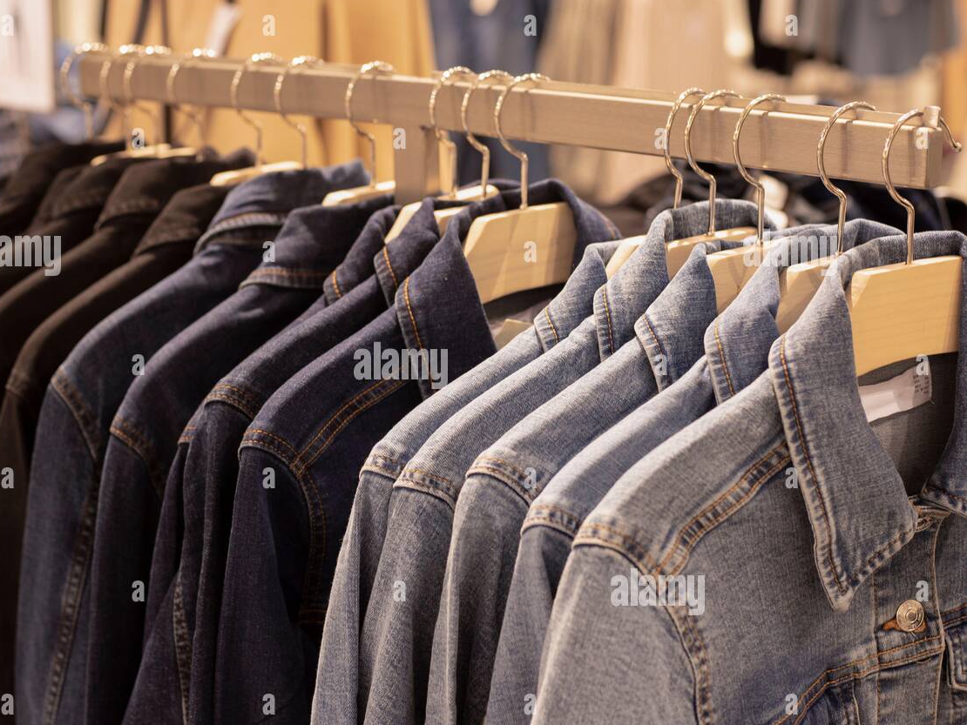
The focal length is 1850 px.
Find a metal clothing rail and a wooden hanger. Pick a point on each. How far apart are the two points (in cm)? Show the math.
Metal clothing rail: pixel (541, 121), depth ≈ 144.2 cm
Wooden hanger: pixel (521, 235), depth ≈ 146.6 cm
Offset in the image plane ≈ 8.8 cm
Depth offset = 146.6 - 144.2 = 2.4 cm
Straight-line distance = √(offset in the image plane² + depth offset²) = √(8.8² + 2.4²) = 9.1 cm
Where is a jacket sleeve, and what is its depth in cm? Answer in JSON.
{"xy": [612, 666], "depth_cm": 115.9}
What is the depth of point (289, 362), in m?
1.392
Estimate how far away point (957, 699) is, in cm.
129.8
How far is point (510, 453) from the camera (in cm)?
121.8
